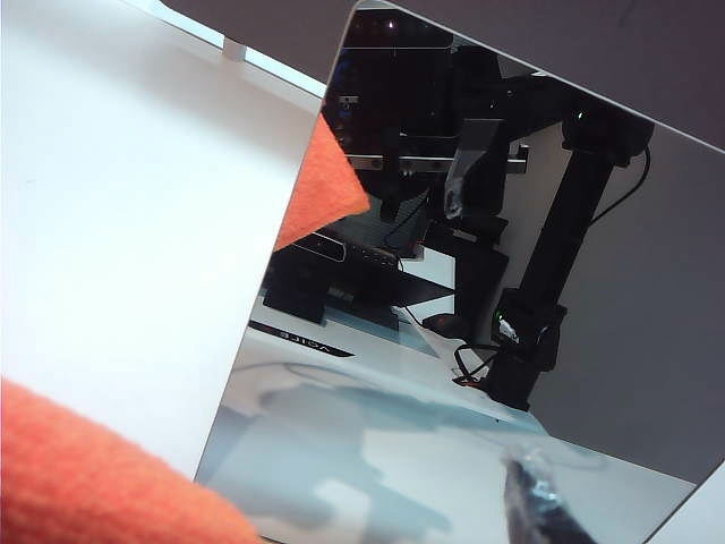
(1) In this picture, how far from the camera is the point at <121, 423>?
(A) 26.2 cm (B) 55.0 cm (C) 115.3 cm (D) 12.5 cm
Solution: A
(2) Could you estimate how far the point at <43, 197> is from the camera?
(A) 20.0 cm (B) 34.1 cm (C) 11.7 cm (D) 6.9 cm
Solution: B
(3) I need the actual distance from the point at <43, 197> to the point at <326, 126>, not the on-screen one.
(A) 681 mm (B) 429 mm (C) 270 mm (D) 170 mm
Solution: C
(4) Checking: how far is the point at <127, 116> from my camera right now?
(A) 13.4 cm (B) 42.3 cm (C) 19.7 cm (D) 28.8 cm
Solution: B
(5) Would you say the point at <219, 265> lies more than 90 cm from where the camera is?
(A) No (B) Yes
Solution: A
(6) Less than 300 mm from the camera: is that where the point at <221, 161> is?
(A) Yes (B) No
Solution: B
